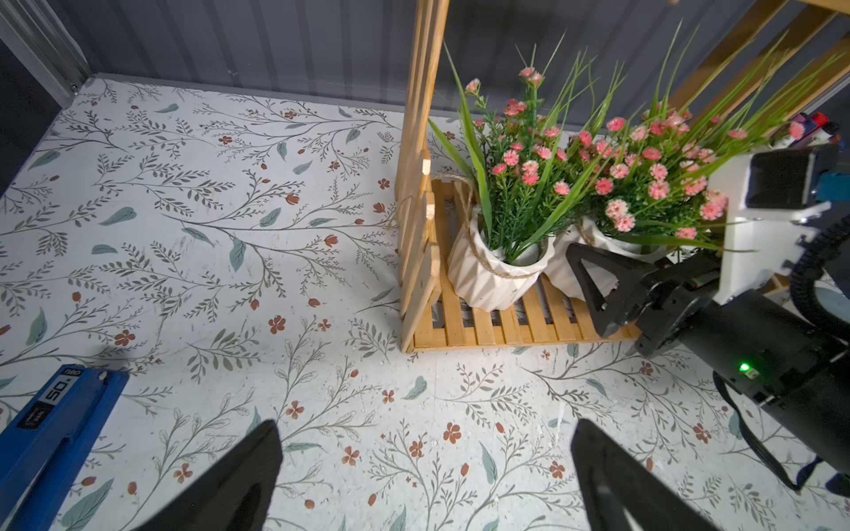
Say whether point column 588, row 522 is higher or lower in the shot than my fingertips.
lower
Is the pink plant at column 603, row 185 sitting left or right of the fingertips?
right
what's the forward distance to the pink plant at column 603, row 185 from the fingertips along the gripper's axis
17.0 cm
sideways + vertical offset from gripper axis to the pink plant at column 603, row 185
right: 13.9 cm, then up: 3.5 cm
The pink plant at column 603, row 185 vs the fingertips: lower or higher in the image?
higher
